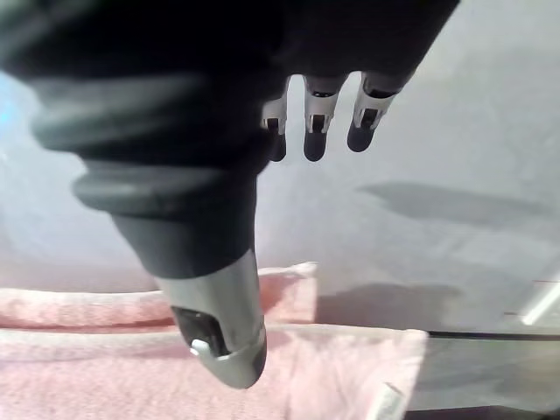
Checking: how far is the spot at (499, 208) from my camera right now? 0.265 m
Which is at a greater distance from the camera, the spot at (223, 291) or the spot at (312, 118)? the spot at (312, 118)
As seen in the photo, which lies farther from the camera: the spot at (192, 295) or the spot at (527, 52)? the spot at (527, 52)
